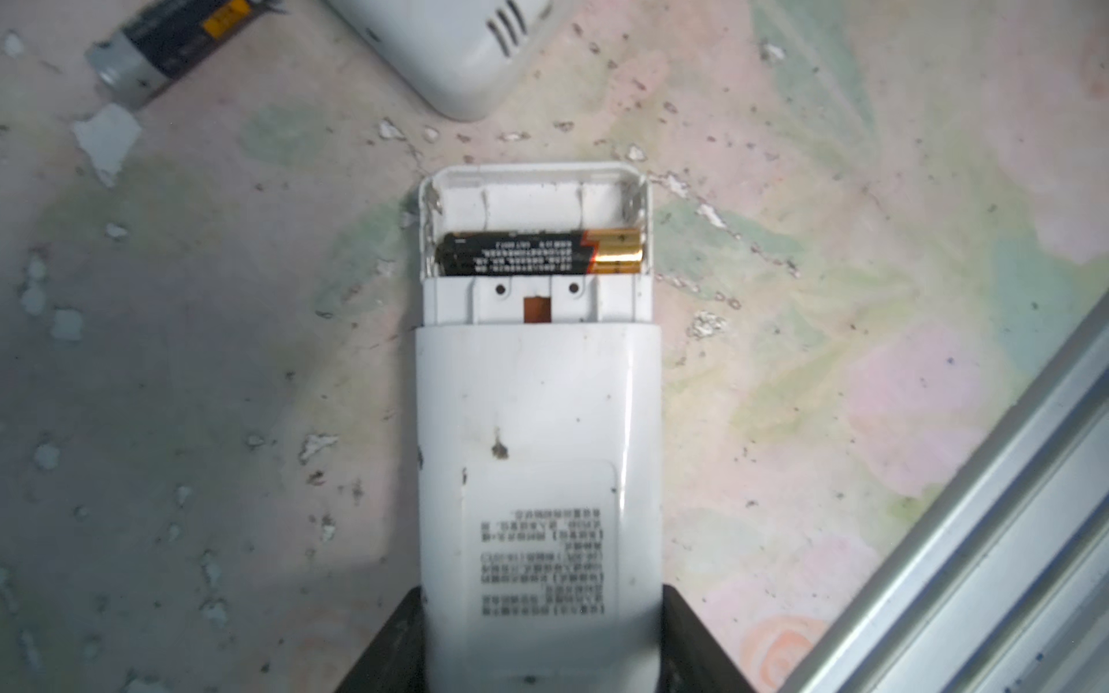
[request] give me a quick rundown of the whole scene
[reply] A white remote-like device with printed text on its back sits between two dark gripper fingers, its battery bay open with one black and gold battery inside. Another battery and part of a white plastic piece with slots lie near the top edge. The surface is a worn, flaking floral pattern in pale pink and green, with a ridged silver metal rail at the lower right.
[request] Calculate the distance from the batteries located at x=540, y=252 to the metal rail located at x=972, y=540. A rough figure will do. Answer in a sentence.
[reply] It's about 158 mm.
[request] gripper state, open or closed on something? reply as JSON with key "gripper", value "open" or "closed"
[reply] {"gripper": "closed"}
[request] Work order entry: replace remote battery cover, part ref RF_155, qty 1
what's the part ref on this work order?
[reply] The part ref is RF_155.
